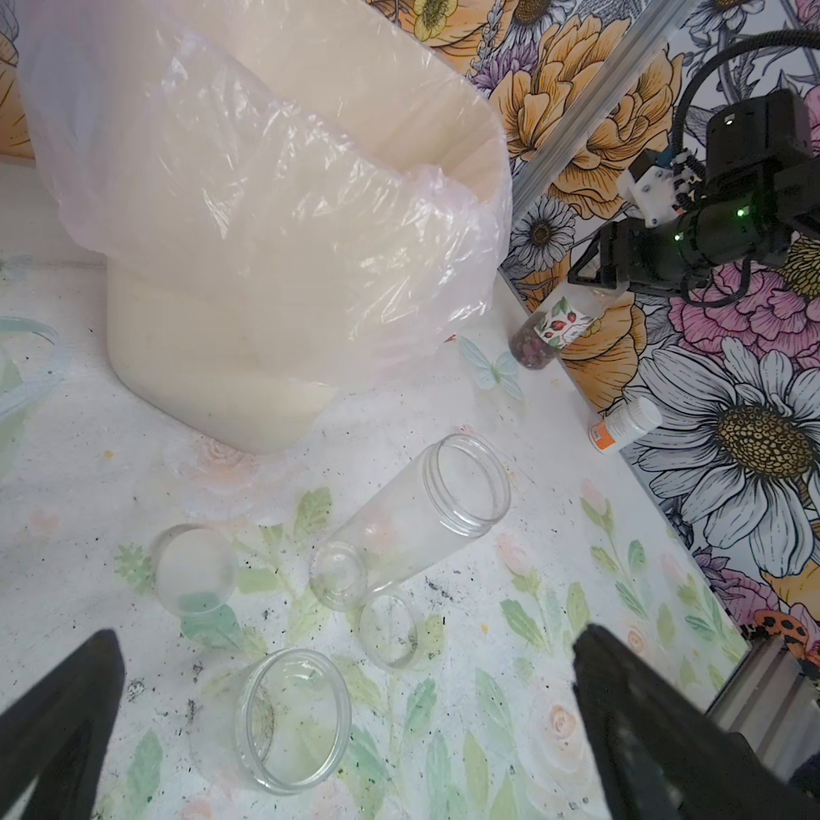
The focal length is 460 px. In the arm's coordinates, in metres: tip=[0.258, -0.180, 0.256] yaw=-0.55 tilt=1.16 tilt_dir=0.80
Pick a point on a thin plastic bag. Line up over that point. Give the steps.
Thin plastic bag: pixel (271, 155)
Spot straight below the gripper: (170, 727)
Offset right in the picture ≈ -0.034 m (measured parallel to the ground, though from here the point appears right of the landing spot)
Offset up in the picture ≈ 0.170 m
Picture right, in the arm's axes = (cos(yaw), sin(yaw)) = (cos(-0.55), sin(-0.55)) = (0.853, -0.523)
Picture up, in the arm's axes = (-sin(yaw), cos(yaw)) = (0.523, 0.853)
Move = offset right * picture right + offset up * picture up = -0.034 * (0.853, -0.523) + 0.170 * (0.523, 0.853) = (0.060, 0.163) m
Goal = tip + move = (0.258, -0.180) + (0.060, 0.163) = (0.318, -0.017) m
Distance to move = sqrt(0.060^2 + 0.163^2) = 0.174 m
Lined up to begin with (within 0.02 m)? 0.174 >= 0.02, so no
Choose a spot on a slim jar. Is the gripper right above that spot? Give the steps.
Slim jar: pixel (445, 499)
Spot straight below the gripper: (170, 727)
Offset right in the picture ≈ 0.093 m
Offset up in the picture ≈ 0.087 m
Picture right, in the arm's axes = (cos(yaw), sin(yaw)) = (cos(-0.55), sin(-0.55)) = (0.853, -0.523)
Picture up, in the arm's axes = (-sin(yaw), cos(yaw)) = (0.523, 0.853)
Move = offset right * picture right + offset up * picture up = 0.093 * (0.853, -0.523) + 0.087 * (0.523, 0.853) = (0.125, 0.026) m
Goal = tip + move = (0.258, -0.180) + (0.125, 0.026) = (0.383, -0.154) m
Distance to move = sqrt(0.125^2 + 0.026^2) = 0.128 m
Lined up (within 0.02 m)? 0.128 >= 0.02, so no
